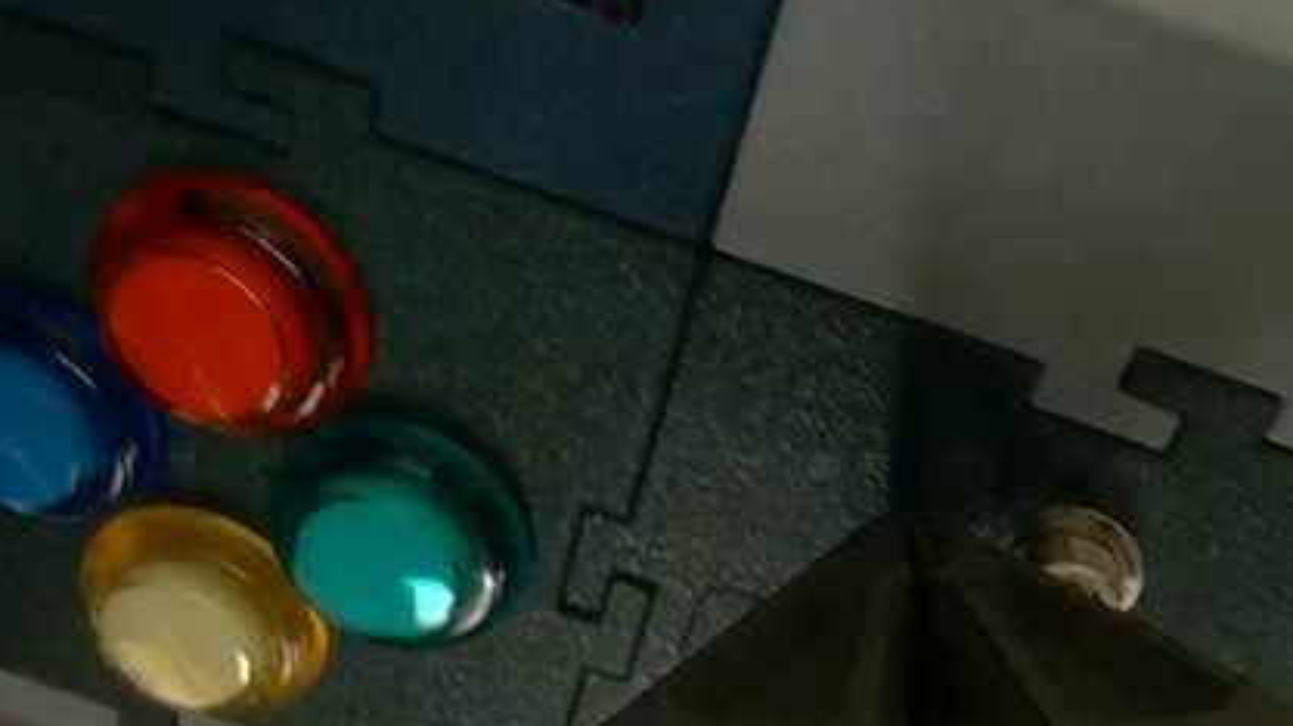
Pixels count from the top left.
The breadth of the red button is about 28 millimeters.
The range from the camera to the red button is 139 millimeters.
